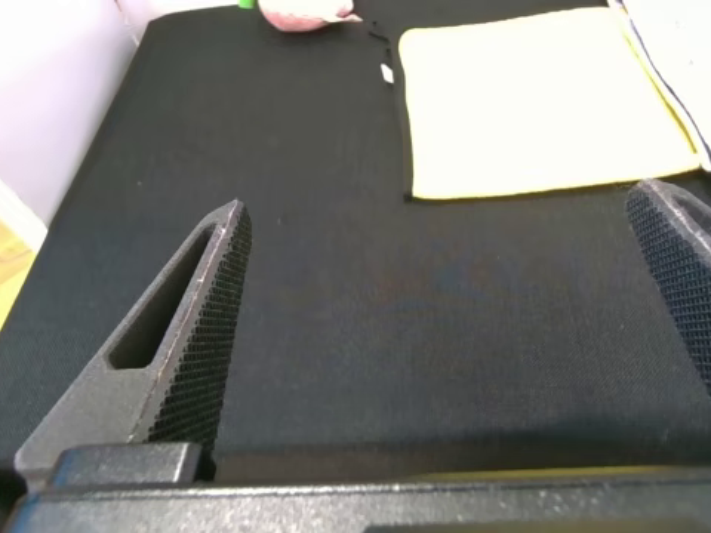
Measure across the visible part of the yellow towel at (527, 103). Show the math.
Real size: about 24.9 cm
Opposite edges: (409, 118), (654, 88)
Size in the image = sqrt((654 - 409)^2 + (118 - 88)^2) = 247 px
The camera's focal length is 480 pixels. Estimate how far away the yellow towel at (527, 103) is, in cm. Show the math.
Depth = focal length * real size / size in the image = 480 * 24.9 / 247 = 48.4 cm
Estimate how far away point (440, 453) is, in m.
0.29
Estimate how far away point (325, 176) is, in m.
0.44
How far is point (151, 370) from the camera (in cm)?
8.2
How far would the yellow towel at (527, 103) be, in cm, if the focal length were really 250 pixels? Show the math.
Depth = focal length * real size / size in the image = 250 * 24.9 / 247 = 25.2 cm
